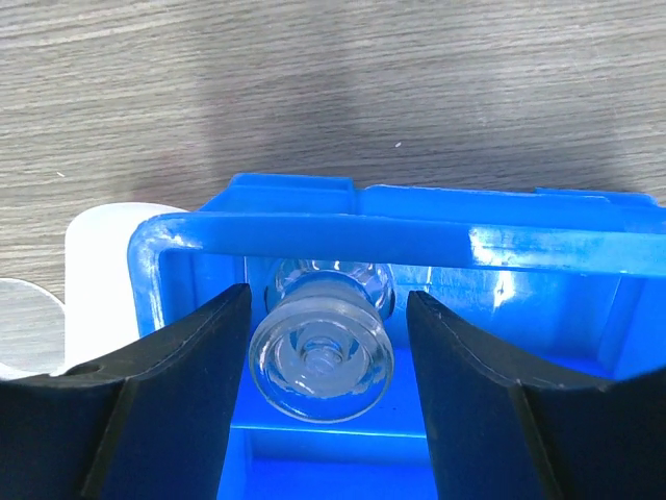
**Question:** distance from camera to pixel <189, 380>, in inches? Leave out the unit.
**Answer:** 3.5

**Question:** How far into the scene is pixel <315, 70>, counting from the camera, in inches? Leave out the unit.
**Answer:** 6.5

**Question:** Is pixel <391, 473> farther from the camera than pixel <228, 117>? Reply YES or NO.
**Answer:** YES.

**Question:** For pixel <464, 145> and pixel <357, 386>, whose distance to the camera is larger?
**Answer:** pixel <464, 145>

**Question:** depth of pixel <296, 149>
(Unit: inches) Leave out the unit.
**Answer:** 7.0

